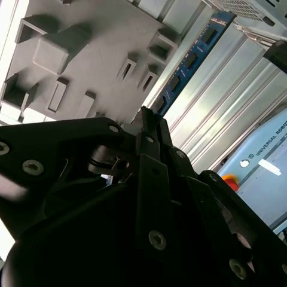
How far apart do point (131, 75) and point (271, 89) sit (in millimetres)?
229

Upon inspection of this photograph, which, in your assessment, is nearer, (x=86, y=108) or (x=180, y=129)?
(x=86, y=108)

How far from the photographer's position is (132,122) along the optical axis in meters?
0.158

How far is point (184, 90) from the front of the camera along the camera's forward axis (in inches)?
15.20

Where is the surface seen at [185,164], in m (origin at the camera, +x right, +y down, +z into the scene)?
(0.022, 0.011, 0.123)

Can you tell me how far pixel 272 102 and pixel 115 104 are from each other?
10.40 inches

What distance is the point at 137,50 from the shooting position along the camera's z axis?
0.345 m

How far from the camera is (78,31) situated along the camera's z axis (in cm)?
31.3

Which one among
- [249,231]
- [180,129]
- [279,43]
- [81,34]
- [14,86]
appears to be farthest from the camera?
[180,129]

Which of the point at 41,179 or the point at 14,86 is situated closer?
the point at 41,179

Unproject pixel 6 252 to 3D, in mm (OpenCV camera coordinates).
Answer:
(-39, 31, 65)

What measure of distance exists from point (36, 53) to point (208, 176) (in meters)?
0.187

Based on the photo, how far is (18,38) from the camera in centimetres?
29.4

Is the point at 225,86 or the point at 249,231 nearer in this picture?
the point at 249,231

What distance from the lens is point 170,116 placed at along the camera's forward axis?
0.411 meters

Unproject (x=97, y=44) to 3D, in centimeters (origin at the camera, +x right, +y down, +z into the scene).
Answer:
(-6.7, -14.4, 33.8)

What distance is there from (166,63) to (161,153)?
0.221m

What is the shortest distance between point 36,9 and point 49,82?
0.101 metres

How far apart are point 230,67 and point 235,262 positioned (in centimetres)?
35.0

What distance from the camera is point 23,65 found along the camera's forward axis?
35.1 centimetres

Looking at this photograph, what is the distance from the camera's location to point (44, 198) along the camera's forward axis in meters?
0.073

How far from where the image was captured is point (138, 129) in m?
0.134

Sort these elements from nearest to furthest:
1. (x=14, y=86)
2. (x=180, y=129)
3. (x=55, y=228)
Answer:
(x=55, y=228), (x=14, y=86), (x=180, y=129)
